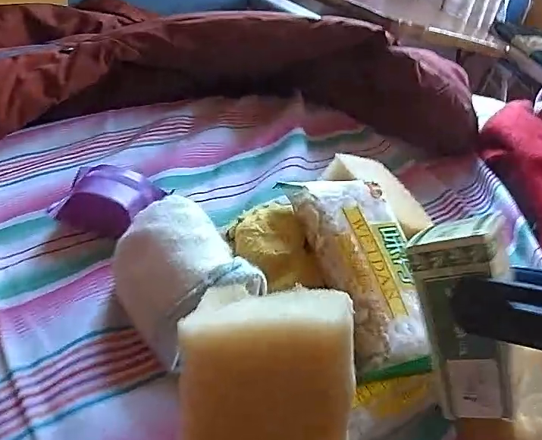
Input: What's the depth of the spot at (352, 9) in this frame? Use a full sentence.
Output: The spot at (352, 9) has a depth from the camera of 948 mm.
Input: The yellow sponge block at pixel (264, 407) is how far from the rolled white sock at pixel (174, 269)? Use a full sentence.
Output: The distance separating the rolled white sock at pixel (174, 269) and the yellow sponge block at pixel (264, 407) is roughly 77 mm.
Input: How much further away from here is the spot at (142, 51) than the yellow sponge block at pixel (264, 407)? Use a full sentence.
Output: The spot at (142, 51) is more remote from the camera than the yellow sponge block at pixel (264, 407) by 230 mm.
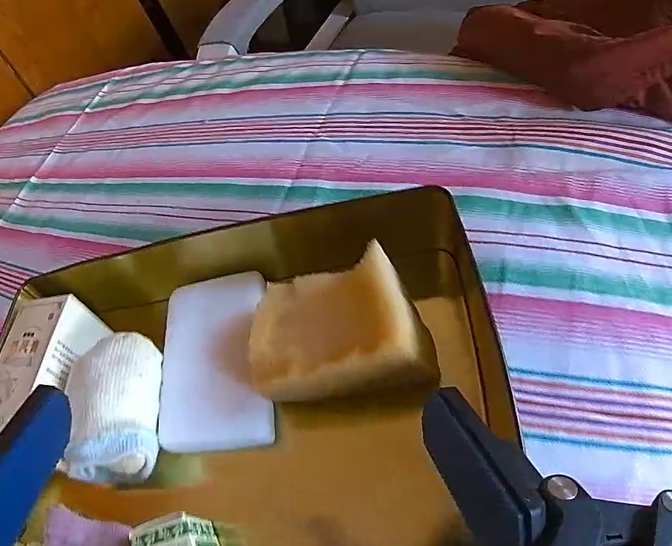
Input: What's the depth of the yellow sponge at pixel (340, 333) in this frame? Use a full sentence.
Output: The yellow sponge at pixel (340, 333) has a depth from the camera of 188 mm.
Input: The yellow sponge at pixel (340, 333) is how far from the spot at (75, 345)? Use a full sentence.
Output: The distance separating the spot at (75, 345) and the yellow sponge at pixel (340, 333) is roughly 155 mm.
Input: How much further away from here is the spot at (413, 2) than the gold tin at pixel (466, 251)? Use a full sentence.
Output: The spot at (413, 2) is more remote from the camera than the gold tin at pixel (466, 251) by 578 mm.
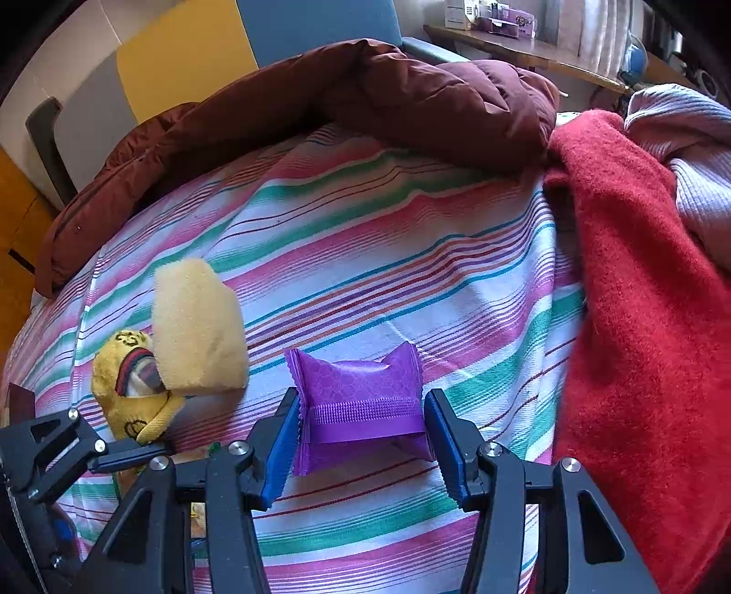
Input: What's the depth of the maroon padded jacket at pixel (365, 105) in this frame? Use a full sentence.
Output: The maroon padded jacket at pixel (365, 105) has a depth from the camera of 171 mm.
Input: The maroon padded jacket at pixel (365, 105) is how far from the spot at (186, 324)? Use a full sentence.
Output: The distance separating the spot at (186, 324) and the maroon padded jacket at pixel (365, 105) is roughly 197 mm.
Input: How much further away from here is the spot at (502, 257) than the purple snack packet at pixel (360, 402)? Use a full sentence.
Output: The spot at (502, 257) is more remote from the camera than the purple snack packet at pixel (360, 402) by 52 mm.
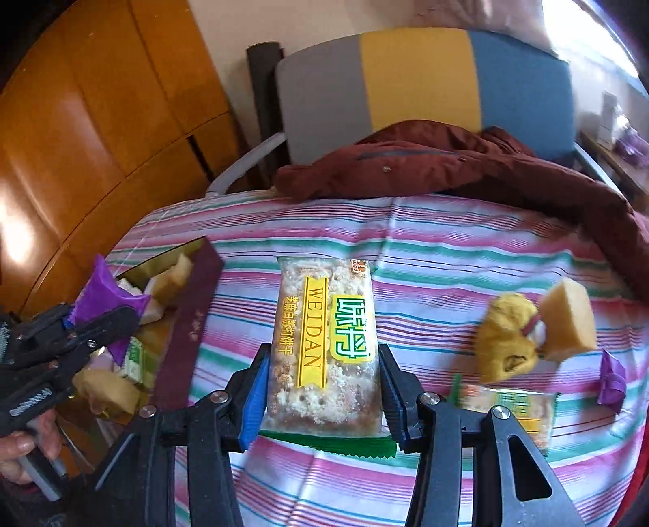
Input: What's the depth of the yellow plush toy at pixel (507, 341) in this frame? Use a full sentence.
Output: The yellow plush toy at pixel (507, 341) has a depth from the camera of 150 mm.
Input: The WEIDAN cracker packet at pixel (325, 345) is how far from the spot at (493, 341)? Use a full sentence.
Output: The distance separating the spot at (493, 341) and the WEIDAN cracker packet at pixel (325, 345) is roughly 141 mm.
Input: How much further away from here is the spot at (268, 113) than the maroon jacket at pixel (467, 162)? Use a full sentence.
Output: The spot at (268, 113) is more remote from the camera than the maroon jacket at pixel (467, 162) by 625 mm.
